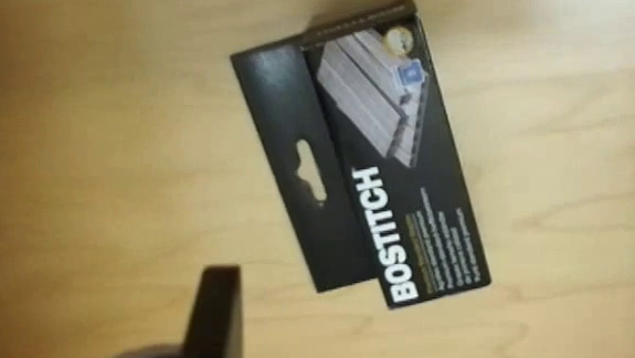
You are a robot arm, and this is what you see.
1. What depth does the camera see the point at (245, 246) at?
0.348m
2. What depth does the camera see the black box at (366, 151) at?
0.305m
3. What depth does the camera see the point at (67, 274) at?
0.360m
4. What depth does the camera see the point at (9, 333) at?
0.375m
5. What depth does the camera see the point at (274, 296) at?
0.357m
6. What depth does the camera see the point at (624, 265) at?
0.340m
